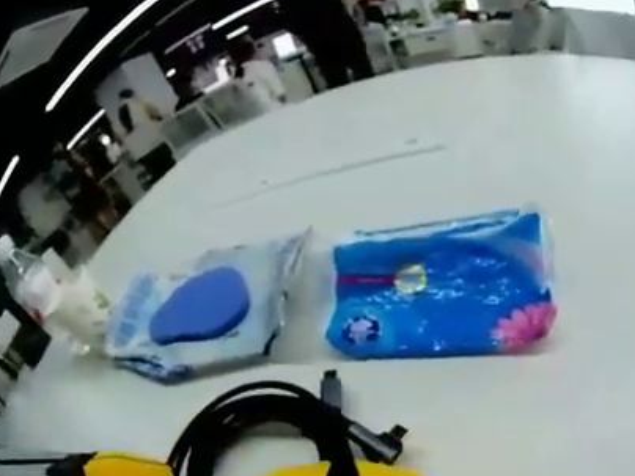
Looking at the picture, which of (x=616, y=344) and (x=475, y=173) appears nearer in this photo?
(x=616, y=344)

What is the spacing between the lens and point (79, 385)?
27.2 cm

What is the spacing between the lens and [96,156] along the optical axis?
3383 mm

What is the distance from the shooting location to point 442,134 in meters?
0.368

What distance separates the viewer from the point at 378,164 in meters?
0.360

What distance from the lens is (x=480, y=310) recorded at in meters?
0.158

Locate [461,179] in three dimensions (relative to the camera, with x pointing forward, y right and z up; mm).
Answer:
(274, 125, 56)

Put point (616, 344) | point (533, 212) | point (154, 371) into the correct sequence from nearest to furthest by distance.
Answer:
point (616, 344), point (533, 212), point (154, 371)

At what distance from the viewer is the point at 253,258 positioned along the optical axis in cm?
28.0

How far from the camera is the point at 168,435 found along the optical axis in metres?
0.177

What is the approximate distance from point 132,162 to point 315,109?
10.583 ft

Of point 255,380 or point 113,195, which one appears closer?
point 255,380

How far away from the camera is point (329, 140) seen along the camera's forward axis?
1.601ft

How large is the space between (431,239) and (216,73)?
355.3 cm

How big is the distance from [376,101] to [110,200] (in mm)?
3864

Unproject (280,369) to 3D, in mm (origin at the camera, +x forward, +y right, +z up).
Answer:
(188, -23, -78)

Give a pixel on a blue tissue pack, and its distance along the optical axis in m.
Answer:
[445, 288], 0.178 m

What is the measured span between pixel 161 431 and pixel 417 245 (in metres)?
0.211
